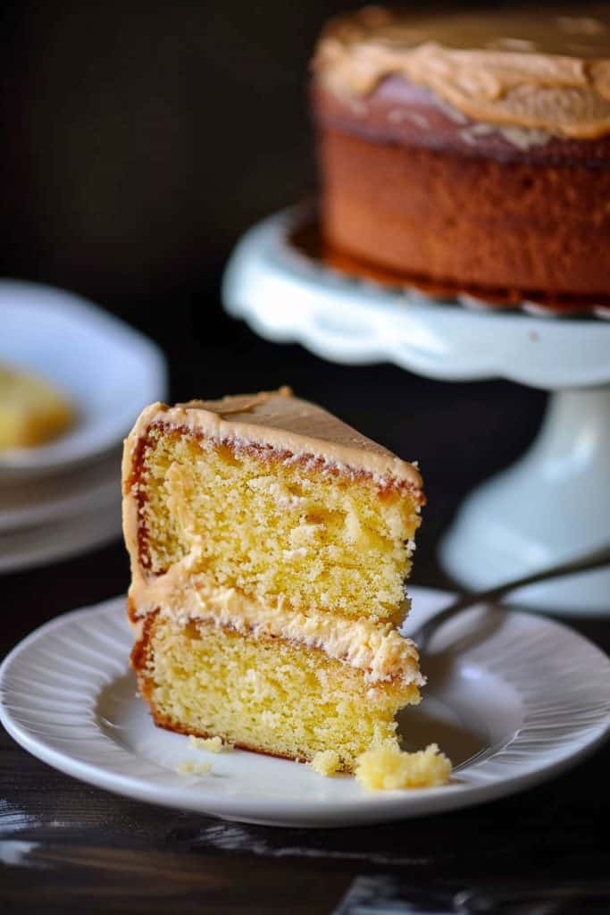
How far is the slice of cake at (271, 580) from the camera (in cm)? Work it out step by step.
Edge pixels: (280, 390), (283, 758)
Actual span ~ 11.3 cm
Span in pixels = sqrt((283 - 280)**2 + (758 - 390)**2) = 368 px
Focal length ~ 2280 px
Depth = focal length * actual span / span in pixels = 2280 * 11.3 / 368 = 70.0 cm
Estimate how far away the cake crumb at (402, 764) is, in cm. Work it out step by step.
Edge pixels: (355, 766), (451, 766)
Actual span ~ 2.7 cm
Span in pixels = 451 - 355 = 96 px
Depth = focal length * actual span / span in pixels = 2280 * 2.7 / 96 = 64.1 cm
